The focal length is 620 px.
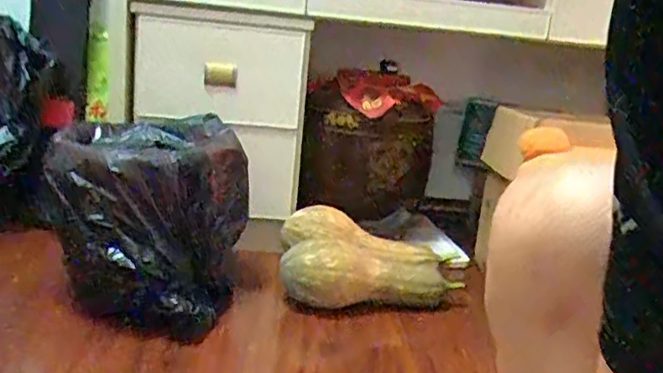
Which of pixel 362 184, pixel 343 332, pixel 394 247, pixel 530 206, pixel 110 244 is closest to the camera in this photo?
pixel 530 206

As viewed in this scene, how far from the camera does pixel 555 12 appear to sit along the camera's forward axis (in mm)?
1363

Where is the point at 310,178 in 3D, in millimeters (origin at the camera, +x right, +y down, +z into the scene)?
(-51, -19, 1479)

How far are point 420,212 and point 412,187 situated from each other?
8.2cm

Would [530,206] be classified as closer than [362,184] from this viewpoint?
Yes

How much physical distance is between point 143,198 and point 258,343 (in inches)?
12.58

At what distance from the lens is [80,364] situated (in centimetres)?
92.8

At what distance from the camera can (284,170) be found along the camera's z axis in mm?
1416

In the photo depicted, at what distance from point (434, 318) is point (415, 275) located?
0.314ft

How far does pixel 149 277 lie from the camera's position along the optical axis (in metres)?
1.019

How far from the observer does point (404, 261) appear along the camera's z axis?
1.269 metres

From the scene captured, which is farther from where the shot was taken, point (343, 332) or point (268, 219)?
point (268, 219)

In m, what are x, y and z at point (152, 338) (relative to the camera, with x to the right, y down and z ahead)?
(-0.287, 0.244, 0.989)

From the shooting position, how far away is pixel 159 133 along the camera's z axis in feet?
3.855

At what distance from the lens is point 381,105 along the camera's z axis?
145.1 cm

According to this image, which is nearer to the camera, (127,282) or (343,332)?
(127,282)

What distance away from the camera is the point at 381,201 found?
1.600 metres

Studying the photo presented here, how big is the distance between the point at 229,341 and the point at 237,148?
384 mm

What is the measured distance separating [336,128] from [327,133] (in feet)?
0.084

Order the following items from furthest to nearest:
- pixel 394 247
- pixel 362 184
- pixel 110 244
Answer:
pixel 362 184, pixel 394 247, pixel 110 244

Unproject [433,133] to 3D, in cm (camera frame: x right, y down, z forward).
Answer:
(27.7, -14.3, 168.2)

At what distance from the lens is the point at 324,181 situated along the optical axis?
58.93 inches

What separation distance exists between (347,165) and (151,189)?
557 millimetres
